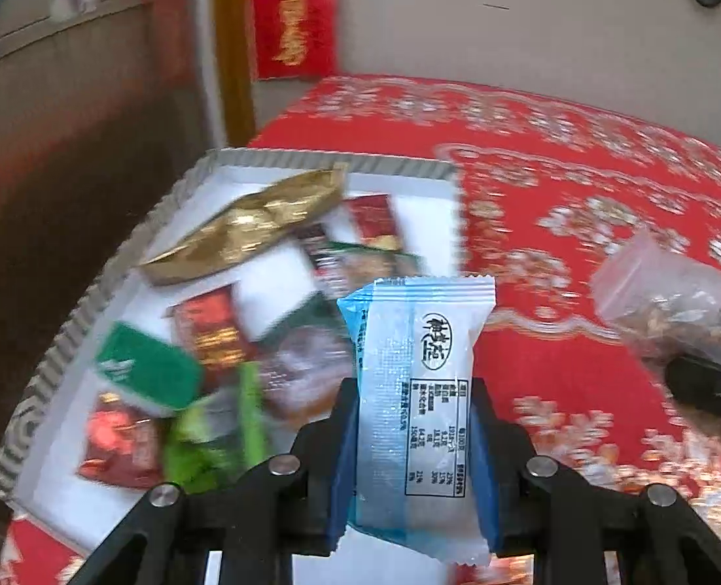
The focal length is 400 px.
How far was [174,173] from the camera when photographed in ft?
2.005

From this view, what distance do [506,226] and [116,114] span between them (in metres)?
0.515

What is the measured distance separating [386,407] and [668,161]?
0.621 m

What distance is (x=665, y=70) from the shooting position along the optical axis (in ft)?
1.689

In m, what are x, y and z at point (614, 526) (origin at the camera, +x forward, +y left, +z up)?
(0.057, -0.048, -0.046)

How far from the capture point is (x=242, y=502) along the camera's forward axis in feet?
0.221

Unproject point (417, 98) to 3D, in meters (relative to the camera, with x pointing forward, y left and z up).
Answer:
(0.552, -0.080, 0.293)

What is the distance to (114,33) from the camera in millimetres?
377

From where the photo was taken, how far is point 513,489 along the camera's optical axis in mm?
70

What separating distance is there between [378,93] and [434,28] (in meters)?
0.181

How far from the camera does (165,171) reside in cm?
58.7

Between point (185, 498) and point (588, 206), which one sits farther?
point (588, 206)

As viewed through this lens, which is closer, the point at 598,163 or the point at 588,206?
the point at 588,206

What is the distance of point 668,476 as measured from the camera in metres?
0.155

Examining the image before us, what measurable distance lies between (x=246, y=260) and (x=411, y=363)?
202 mm

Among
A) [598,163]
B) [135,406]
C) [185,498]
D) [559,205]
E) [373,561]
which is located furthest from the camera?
[598,163]

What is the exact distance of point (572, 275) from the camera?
27.1 centimetres

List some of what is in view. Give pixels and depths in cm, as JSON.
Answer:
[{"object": "striped box", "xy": [88, 308], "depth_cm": 20.9}, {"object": "blue-white packet", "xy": [415, 383], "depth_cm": 10.4}, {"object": "red tabletop", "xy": [646, 218], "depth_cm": 33.5}]
